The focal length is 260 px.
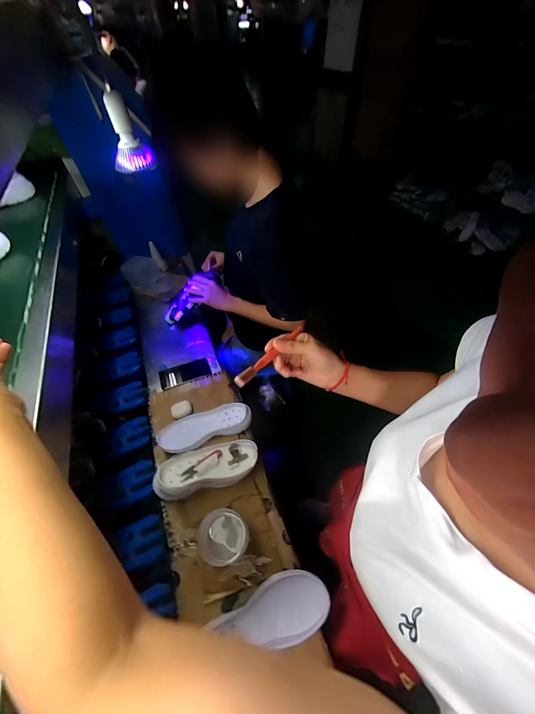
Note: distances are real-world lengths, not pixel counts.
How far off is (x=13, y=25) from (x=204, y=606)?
1584 millimetres

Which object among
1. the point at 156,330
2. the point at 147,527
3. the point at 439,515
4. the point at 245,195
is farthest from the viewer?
the point at 156,330

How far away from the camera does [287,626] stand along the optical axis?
47.7 centimetres

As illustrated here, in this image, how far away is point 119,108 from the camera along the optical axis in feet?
1.68

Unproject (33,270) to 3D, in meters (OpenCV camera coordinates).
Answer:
(-0.526, -0.194, 0.579)

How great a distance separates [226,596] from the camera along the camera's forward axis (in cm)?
51.3

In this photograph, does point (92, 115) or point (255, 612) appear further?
point (92, 115)

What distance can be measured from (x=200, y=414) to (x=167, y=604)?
1.327ft

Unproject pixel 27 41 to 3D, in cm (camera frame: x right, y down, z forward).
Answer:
(-70.9, -93.2, 76.2)

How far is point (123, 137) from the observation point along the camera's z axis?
54.1 cm

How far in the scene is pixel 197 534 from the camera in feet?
1.88

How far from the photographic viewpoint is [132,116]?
3.026 ft

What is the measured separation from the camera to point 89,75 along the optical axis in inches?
32.87

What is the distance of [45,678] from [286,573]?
48.7 cm

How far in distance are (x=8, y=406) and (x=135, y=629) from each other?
20.1 cm

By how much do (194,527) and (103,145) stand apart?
51.41 inches

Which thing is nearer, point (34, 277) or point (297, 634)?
point (297, 634)

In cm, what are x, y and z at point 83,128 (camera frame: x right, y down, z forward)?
(-64.9, -80.7, 91.0)

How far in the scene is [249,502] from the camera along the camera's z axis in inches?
23.81

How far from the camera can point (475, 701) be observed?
12.8 cm

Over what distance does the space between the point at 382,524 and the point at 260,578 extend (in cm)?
42.6

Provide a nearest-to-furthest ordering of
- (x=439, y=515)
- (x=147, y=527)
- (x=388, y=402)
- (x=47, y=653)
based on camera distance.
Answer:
(x=47, y=653)
(x=439, y=515)
(x=388, y=402)
(x=147, y=527)

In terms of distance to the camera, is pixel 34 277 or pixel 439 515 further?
pixel 34 277
